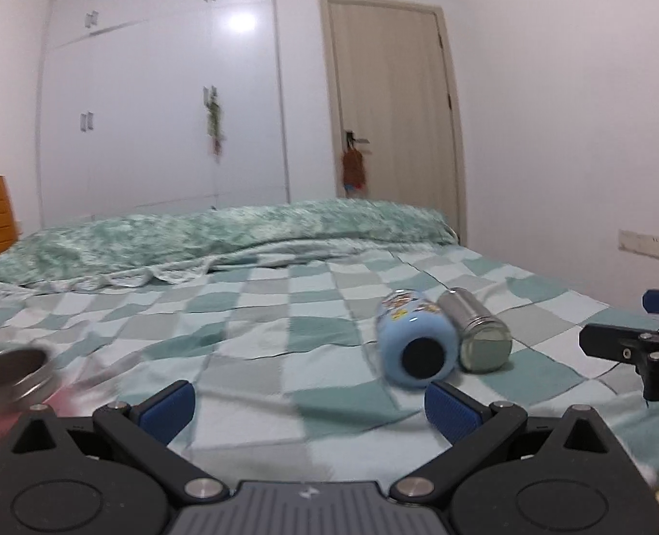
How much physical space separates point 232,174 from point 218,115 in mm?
395

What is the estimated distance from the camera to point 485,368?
35.8 cm

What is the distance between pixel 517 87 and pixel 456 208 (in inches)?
38.32

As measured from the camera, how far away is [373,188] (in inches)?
90.26

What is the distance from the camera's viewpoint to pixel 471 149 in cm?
229.4

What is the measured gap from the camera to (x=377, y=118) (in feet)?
7.283

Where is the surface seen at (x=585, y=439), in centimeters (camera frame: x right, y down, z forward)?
(7.1, 4.5, 7.1)

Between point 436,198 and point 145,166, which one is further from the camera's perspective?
point 436,198

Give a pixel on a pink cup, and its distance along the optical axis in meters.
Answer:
(12, 387), 0.144 meters

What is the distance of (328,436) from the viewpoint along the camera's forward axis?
27.2 cm

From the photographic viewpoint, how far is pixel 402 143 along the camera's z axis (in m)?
2.276

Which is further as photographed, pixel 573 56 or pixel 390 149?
pixel 390 149

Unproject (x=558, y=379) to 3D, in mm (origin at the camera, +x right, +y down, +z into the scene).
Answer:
(240, 111, 308)

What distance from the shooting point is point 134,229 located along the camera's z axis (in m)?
1.118

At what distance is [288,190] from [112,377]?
1.936 meters

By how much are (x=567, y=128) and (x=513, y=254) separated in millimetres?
859

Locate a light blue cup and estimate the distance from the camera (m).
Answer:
(414, 346), 0.334 m

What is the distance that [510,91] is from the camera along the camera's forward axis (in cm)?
177.3

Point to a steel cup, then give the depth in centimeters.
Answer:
[479, 332], 35.4 centimeters

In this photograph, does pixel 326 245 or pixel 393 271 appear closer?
pixel 393 271
